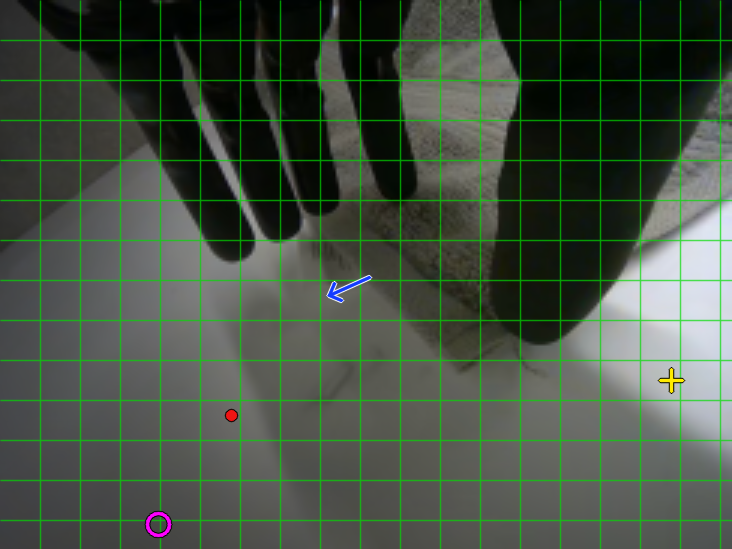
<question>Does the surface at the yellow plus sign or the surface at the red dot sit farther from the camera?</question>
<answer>the surface at the red dot</answer>
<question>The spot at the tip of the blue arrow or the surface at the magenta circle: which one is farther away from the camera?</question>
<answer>the spot at the tip of the blue arrow</answer>
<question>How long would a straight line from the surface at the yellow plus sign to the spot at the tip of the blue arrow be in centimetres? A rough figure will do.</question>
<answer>10 cm</answer>
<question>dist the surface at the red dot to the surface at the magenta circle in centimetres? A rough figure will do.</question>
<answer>4 cm</answer>
